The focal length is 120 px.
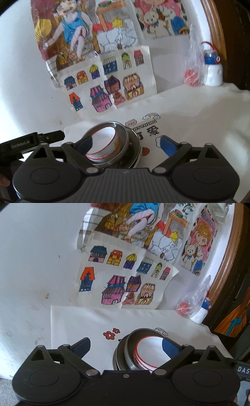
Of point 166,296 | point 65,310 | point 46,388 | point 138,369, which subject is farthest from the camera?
point 166,296

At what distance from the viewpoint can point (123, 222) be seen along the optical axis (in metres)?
0.257

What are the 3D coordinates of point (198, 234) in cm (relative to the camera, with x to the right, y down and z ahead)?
(33.8, -35.7, 38.4)

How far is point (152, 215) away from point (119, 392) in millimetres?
410

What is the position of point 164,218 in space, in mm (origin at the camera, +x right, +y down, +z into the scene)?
(129, -312, 287)

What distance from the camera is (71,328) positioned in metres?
0.274

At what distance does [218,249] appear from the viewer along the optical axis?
1.635 ft

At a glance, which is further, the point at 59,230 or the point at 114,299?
the point at 114,299

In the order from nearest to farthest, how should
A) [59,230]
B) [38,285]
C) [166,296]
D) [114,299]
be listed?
[59,230]
[38,285]
[114,299]
[166,296]

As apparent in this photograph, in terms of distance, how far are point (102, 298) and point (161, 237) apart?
299mm

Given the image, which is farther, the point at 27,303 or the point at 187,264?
the point at 187,264

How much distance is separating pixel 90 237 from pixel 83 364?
0.296m

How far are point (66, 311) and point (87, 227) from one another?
240 mm

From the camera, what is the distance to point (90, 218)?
21.2 centimetres

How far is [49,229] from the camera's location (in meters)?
0.185

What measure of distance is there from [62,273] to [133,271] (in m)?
0.221

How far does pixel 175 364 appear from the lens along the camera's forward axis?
0.219 ft

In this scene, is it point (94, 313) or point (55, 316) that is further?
point (94, 313)

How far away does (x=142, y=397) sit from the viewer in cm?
4.2

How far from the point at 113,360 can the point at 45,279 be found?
27.3cm

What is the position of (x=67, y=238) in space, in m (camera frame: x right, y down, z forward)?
(-0.146, -0.180, 0.225)

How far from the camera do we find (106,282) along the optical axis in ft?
1.161

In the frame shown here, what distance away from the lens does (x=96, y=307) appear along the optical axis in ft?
1.269
